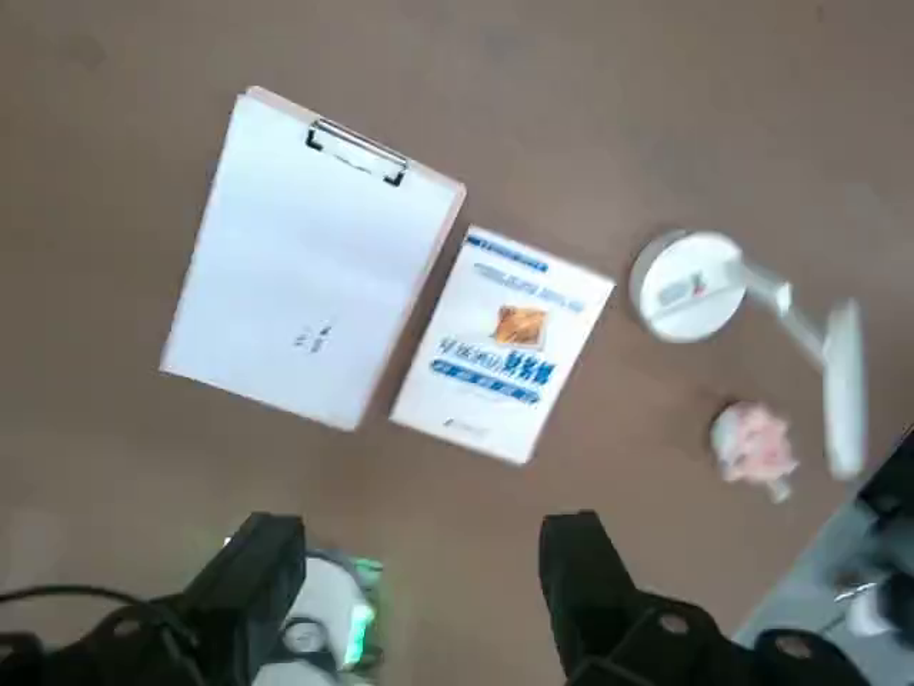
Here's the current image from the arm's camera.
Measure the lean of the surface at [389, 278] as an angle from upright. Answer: 89°.
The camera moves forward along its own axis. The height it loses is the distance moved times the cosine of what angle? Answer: 23°.
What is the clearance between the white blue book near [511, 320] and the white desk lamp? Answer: 2 cm.
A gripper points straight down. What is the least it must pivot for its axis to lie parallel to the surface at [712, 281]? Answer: 86°.
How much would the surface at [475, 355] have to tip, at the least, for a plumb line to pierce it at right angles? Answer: 3°.
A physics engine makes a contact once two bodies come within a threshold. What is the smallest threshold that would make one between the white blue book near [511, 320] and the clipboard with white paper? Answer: 2 cm.
